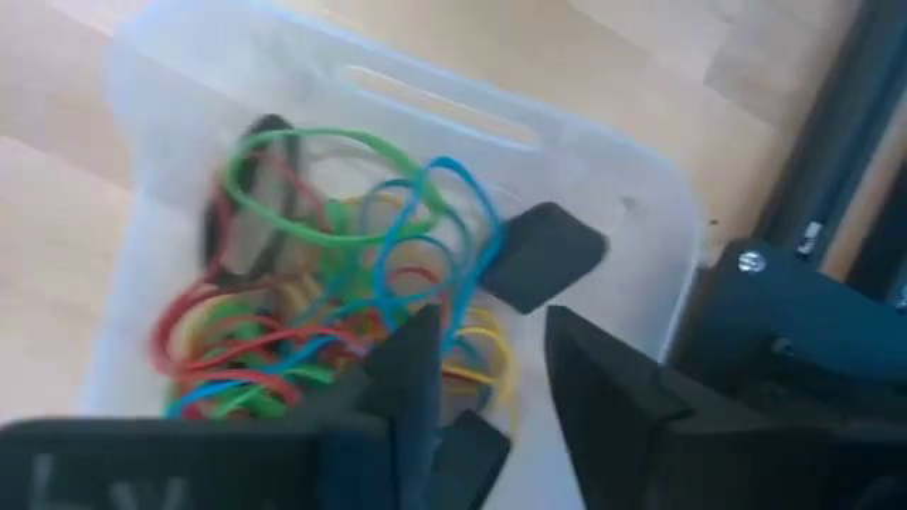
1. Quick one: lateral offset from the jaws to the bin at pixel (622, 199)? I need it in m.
Right 0.060 m
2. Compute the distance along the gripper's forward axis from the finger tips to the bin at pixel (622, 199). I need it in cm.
8.8 cm
